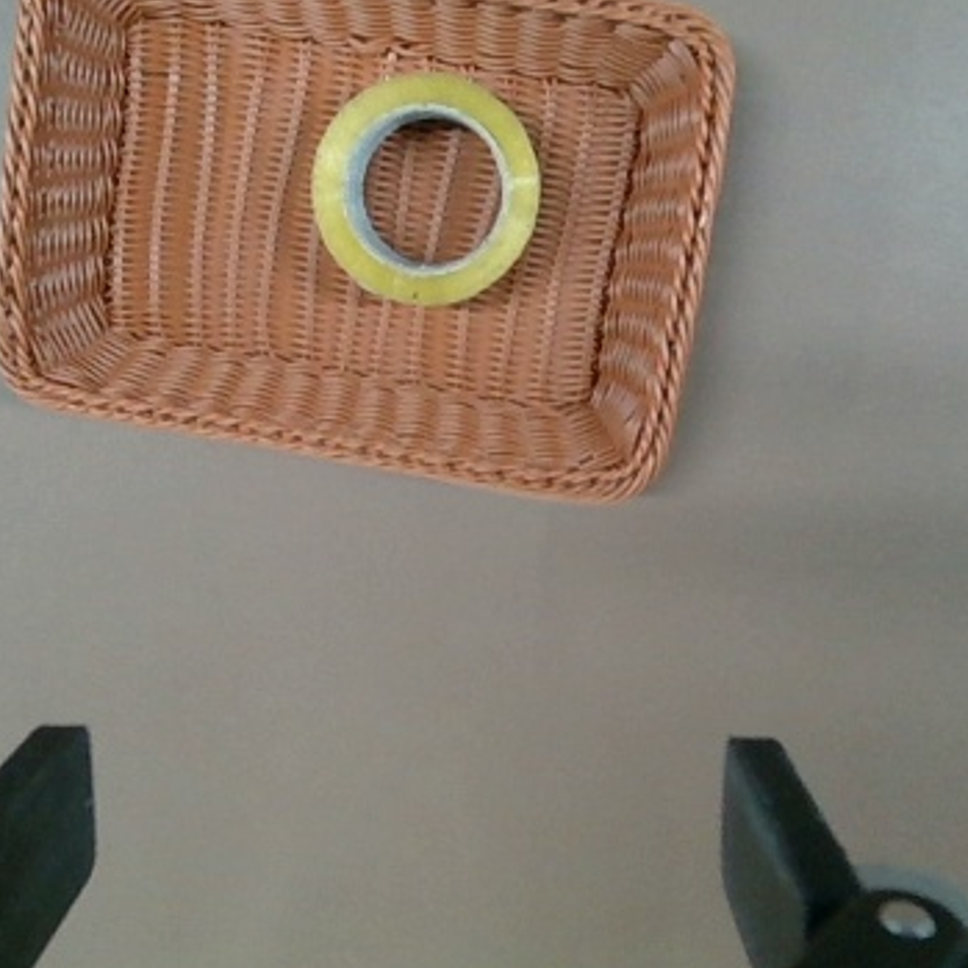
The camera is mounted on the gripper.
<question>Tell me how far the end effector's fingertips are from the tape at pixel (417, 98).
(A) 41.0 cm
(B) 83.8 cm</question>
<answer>A</answer>
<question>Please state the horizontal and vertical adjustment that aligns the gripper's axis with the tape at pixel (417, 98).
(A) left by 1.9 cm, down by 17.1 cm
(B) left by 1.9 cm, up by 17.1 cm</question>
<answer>B</answer>
